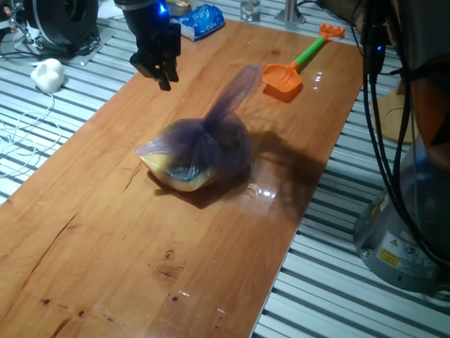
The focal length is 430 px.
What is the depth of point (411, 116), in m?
0.53
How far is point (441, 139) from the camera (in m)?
0.51
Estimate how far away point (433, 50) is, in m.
0.48
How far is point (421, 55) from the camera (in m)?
0.50
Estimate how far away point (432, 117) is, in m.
0.50
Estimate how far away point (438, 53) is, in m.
0.48
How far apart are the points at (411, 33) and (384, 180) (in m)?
0.30
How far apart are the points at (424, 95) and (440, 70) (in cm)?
3.4
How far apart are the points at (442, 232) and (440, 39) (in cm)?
31.9
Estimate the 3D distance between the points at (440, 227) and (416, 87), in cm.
25.5
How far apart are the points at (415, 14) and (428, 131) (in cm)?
13.4
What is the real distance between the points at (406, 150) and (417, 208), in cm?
9.7
